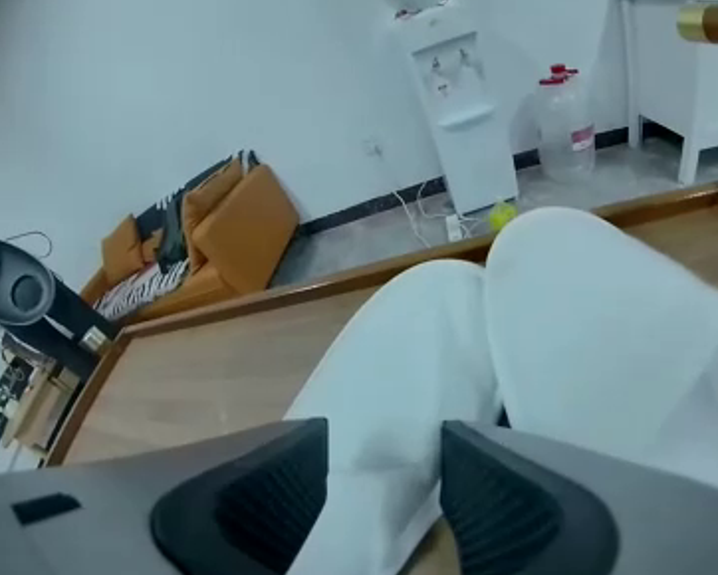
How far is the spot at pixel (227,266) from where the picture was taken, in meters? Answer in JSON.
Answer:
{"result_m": 1.204}
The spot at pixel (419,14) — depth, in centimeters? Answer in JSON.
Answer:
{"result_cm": 81.2}
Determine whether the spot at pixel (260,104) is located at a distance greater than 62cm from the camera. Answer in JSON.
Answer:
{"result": true}
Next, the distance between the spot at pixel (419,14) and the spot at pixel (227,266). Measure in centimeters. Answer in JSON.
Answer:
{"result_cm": 122.2}
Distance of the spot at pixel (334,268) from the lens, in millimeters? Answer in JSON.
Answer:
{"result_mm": 1481}
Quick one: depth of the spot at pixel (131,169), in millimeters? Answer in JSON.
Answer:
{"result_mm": 1623}
